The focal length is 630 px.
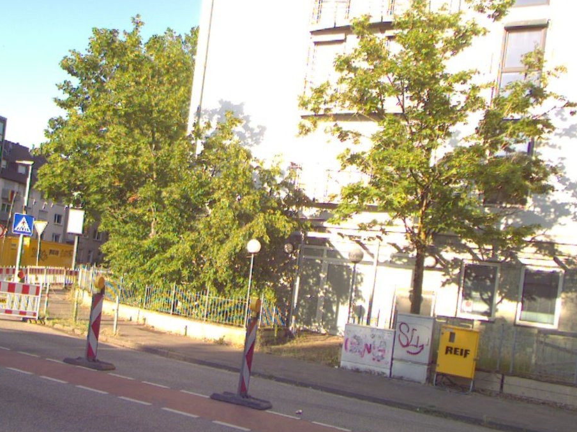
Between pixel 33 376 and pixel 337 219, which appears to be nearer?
pixel 33 376

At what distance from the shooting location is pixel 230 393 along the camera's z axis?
31.8 feet

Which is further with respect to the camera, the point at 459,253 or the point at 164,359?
the point at 459,253

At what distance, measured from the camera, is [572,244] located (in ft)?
60.8

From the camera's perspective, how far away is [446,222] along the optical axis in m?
15.2

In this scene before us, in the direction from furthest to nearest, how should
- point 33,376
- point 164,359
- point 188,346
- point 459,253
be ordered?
point 459,253 → point 188,346 → point 164,359 → point 33,376

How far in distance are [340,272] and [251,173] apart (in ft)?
13.9

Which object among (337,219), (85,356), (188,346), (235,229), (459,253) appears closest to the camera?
(85,356)

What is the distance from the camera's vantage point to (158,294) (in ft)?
59.7

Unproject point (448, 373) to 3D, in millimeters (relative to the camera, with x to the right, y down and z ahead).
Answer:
(3234, 3134, 13299)

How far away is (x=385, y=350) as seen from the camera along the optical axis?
46.2 ft

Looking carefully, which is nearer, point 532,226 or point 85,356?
point 85,356

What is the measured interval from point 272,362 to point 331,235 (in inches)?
217

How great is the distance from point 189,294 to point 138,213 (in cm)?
382

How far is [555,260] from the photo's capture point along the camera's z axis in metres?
18.6

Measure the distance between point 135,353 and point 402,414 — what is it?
5.74 meters

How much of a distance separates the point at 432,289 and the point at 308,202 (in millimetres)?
4473

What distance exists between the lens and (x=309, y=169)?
931 inches

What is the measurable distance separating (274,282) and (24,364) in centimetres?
1268

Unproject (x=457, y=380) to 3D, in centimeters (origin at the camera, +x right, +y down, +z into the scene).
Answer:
(356, 340, 1385)

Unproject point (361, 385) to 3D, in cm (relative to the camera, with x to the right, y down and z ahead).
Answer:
(143, 323, 1253)

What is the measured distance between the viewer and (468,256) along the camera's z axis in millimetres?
19381

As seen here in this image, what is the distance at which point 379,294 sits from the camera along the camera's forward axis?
20.0 m
